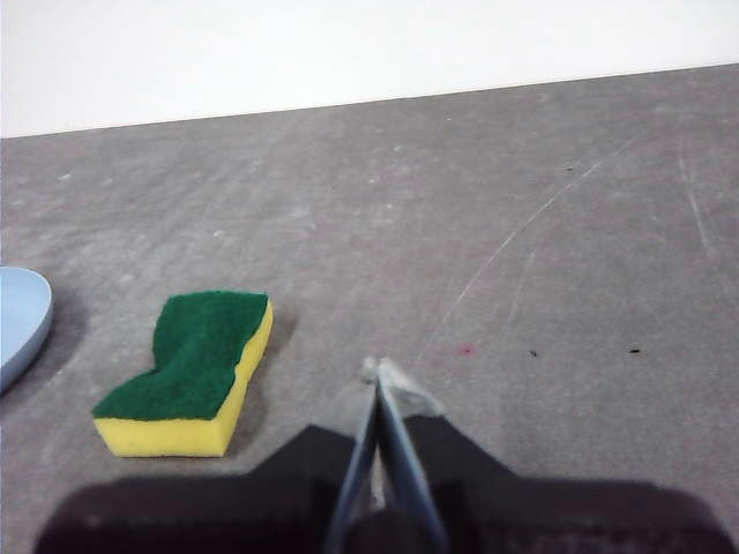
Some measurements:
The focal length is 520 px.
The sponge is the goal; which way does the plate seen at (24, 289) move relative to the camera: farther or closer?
closer
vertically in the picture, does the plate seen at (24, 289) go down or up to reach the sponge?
down
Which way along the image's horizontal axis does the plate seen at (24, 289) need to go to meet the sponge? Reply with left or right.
right
